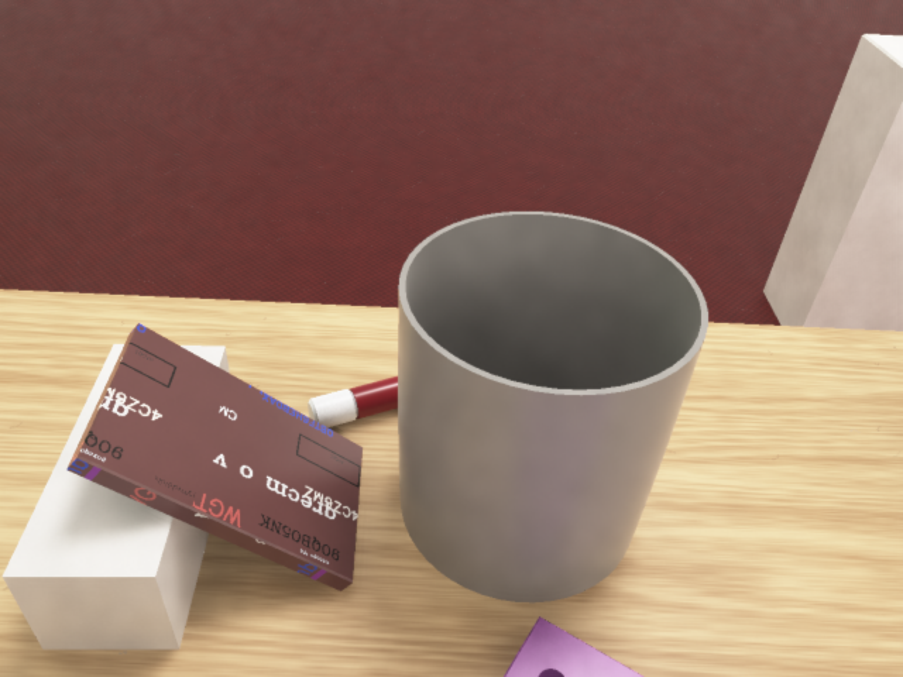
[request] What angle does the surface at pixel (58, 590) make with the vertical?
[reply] 0°
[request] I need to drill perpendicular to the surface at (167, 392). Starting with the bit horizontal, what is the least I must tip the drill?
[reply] 51°
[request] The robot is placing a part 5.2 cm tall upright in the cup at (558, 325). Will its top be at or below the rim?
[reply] yes
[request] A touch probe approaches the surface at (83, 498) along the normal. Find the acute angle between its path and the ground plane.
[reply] 90°
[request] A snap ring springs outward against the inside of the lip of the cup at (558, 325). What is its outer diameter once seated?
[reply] 7.1 cm
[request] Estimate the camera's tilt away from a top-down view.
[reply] 51°
